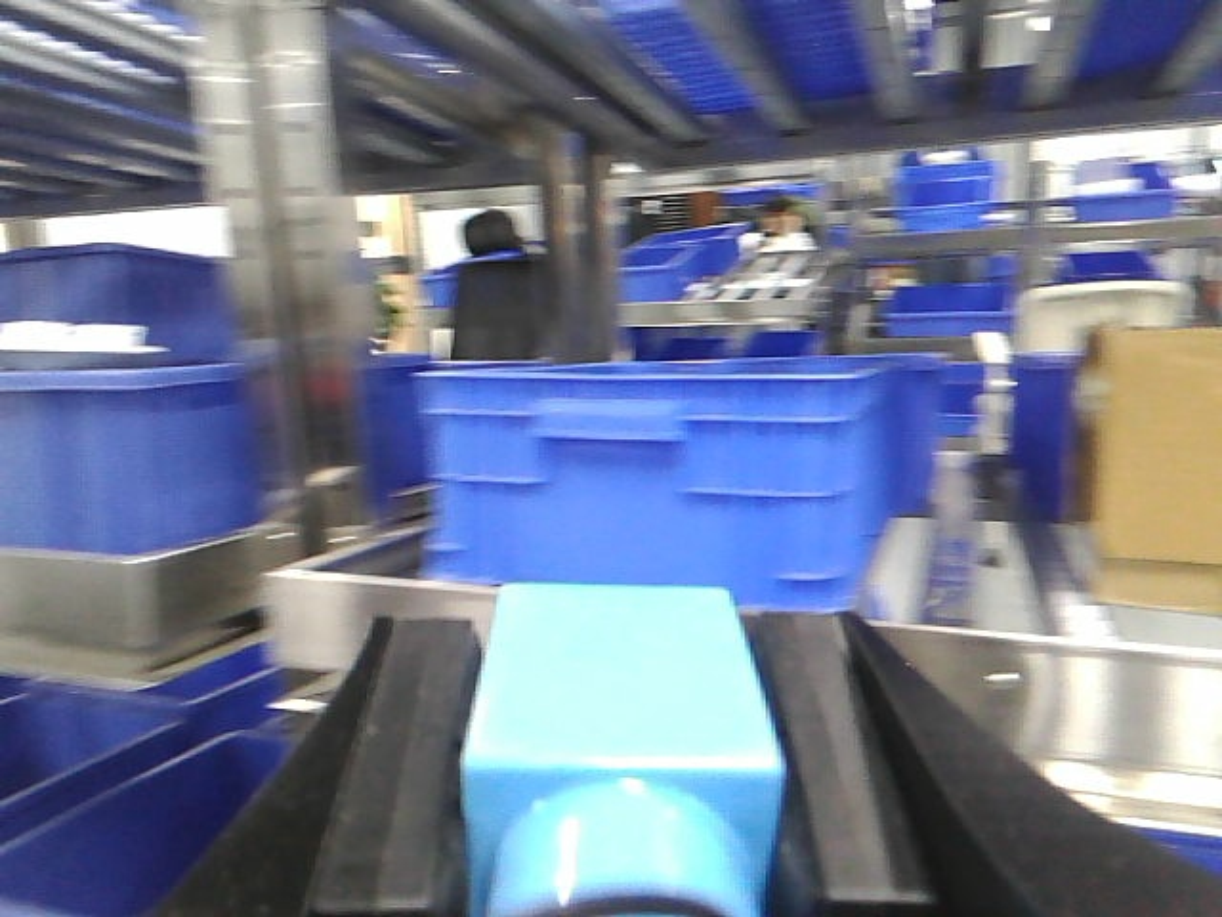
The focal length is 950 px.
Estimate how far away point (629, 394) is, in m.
0.639
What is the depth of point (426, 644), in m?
0.104
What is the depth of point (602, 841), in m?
0.082
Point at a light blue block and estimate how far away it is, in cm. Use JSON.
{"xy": [621, 677], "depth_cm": 10.0}
